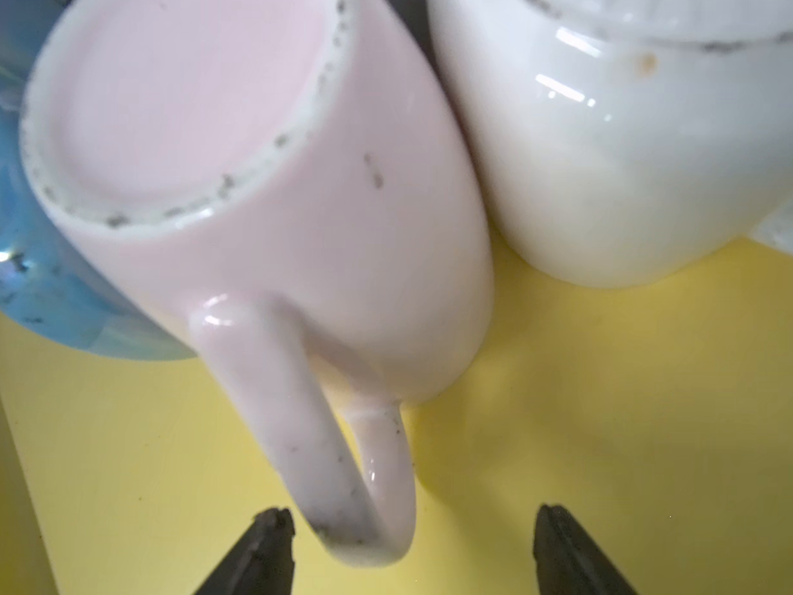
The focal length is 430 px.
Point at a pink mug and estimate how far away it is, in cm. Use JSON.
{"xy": [244, 165], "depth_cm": 5.4}
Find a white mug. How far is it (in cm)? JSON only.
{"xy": [645, 165], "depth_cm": 6.8}
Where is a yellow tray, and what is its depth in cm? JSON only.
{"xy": [679, 433], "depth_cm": 12.1}
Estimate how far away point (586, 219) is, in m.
0.090
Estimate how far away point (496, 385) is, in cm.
13.6
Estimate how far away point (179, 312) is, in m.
0.062
